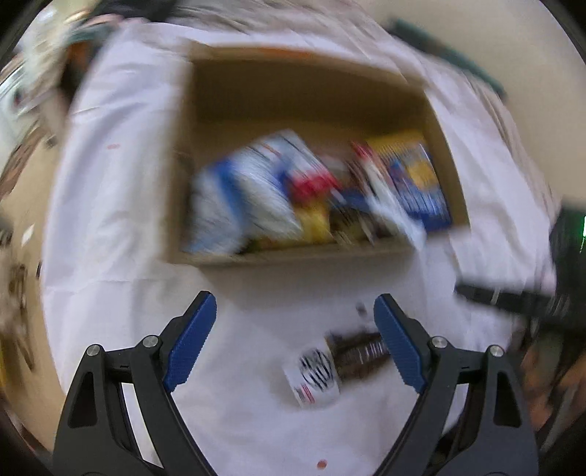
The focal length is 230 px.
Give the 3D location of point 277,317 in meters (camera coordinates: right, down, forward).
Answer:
(-0.015, 0.076, 0.198)

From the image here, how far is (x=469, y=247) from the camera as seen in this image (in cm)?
27.0

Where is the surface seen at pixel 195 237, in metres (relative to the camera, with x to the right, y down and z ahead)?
(-0.075, 0.002, 0.159)

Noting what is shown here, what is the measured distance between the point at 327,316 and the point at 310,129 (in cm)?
22.4

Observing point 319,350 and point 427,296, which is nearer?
point 319,350

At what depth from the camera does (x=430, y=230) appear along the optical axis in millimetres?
212

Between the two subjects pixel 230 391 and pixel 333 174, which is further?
pixel 333 174

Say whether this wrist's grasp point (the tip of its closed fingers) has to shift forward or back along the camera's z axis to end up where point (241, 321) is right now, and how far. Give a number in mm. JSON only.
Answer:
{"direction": "forward", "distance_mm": 60}

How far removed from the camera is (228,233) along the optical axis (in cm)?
16.2

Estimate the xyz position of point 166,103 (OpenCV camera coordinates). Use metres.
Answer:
(-0.224, -0.229, 0.299)

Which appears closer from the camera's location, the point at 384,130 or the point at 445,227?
the point at 445,227

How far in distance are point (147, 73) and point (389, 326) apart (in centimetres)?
52.5

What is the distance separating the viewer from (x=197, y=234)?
6.26 inches

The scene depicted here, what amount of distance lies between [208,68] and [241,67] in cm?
3.2

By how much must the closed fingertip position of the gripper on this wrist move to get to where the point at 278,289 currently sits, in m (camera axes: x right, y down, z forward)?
(-0.014, 0.017, 0.079)

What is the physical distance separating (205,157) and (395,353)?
0.826 feet

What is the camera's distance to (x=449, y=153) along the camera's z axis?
199 millimetres

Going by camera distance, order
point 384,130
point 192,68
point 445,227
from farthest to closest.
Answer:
point 384,130, point 445,227, point 192,68

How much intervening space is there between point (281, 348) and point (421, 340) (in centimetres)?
14.4

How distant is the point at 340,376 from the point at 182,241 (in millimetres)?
181

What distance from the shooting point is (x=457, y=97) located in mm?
492

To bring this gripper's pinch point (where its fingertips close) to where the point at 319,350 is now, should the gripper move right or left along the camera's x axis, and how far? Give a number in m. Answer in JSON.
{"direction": "right", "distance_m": 0.024}

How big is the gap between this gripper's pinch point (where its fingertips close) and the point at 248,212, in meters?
0.07

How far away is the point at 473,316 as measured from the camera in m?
0.22

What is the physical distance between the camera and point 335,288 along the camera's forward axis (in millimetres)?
219

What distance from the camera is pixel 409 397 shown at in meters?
0.17

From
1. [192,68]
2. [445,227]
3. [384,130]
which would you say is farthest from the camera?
[384,130]
